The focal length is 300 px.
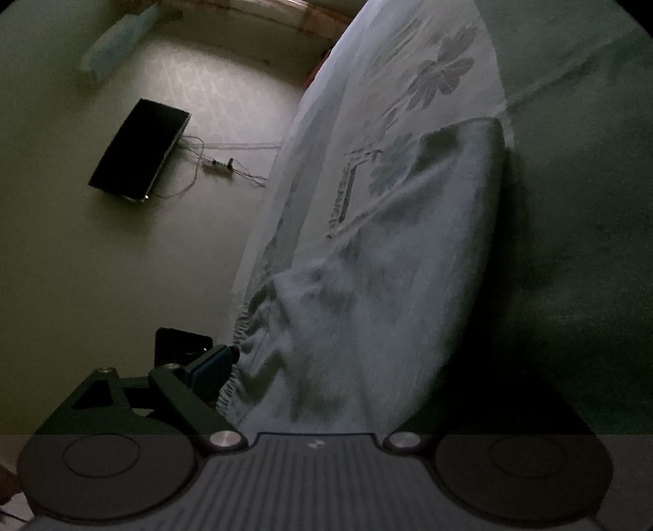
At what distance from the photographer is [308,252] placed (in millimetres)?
386

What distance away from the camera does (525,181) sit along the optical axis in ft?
0.37

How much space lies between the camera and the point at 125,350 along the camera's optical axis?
1562 mm

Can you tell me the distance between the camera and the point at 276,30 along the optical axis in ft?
6.11

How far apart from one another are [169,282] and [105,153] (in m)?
1.03

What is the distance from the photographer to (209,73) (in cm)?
196.7

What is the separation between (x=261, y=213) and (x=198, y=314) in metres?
1.01

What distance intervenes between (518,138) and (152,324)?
1942 millimetres

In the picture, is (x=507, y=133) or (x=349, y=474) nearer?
(x=349, y=474)

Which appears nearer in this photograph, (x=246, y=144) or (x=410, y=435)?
(x=410, y=435)

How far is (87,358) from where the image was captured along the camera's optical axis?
1.44 meters

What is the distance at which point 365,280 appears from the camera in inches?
7.95

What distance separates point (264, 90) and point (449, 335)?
8.676ft

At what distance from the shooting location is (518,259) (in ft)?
0.36

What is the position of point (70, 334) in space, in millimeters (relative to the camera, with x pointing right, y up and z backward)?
(-1575, -326, -1402)

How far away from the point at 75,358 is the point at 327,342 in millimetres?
2002

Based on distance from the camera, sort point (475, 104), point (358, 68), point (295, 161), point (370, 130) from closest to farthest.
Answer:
point (475, 104) → point (370, 130) → point (358, 68) → point (295, 161)

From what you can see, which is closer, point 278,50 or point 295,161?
point 295,161

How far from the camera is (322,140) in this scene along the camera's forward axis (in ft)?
1.74

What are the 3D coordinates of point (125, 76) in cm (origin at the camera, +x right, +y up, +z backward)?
(-161.6, 169.7, -167.4)

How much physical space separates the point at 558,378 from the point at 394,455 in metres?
0.07

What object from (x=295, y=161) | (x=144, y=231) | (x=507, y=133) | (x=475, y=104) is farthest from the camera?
(x=144, y=231)

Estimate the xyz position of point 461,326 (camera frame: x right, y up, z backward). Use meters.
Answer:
(0.053, -0.017, -0.106)
